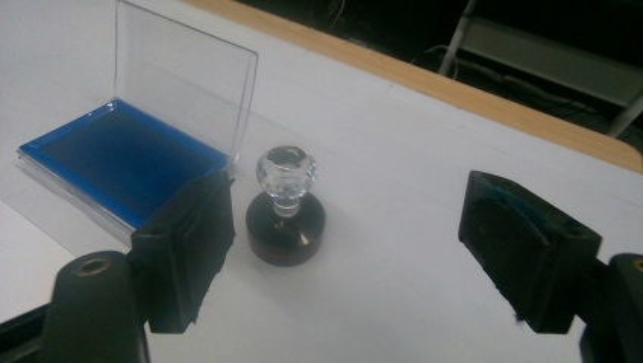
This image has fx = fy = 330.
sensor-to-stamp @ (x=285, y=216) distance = 8.3 inches
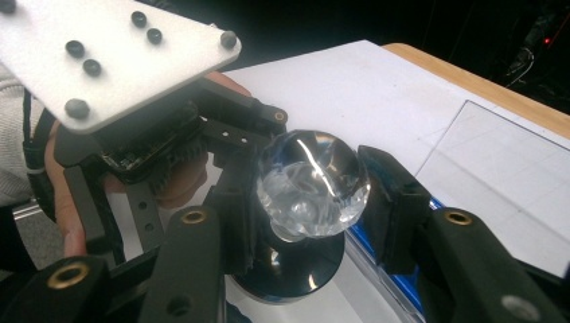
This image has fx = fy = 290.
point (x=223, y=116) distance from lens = 6.3 inches
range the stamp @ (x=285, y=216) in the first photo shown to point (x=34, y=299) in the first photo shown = 6.0 inches
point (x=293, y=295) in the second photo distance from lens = 4.0 inches
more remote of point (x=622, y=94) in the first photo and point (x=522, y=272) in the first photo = point (x=622, y=94) in the first photo
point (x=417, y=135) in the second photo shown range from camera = 13.6 inches
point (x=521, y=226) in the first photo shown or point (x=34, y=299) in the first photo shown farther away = point (x=34, y=299) in the first photo shown
